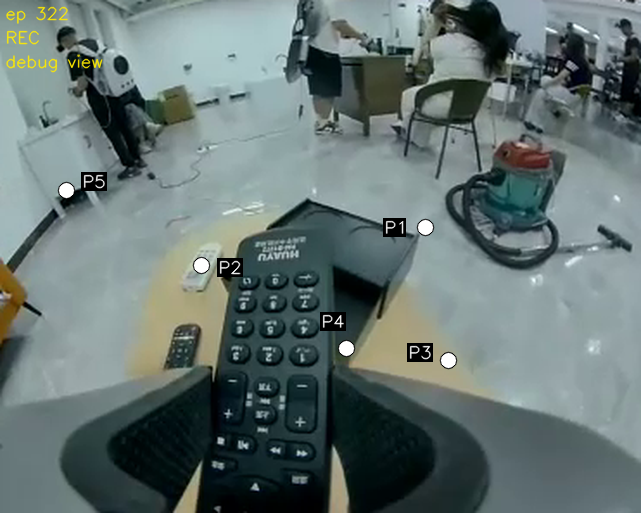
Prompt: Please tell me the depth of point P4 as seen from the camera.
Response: 33.6 cm

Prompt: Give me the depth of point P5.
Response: 160.4 cm

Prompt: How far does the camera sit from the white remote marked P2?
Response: 49.5 cm

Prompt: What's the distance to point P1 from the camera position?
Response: 136.2 cm

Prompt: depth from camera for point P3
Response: 36.6 cm

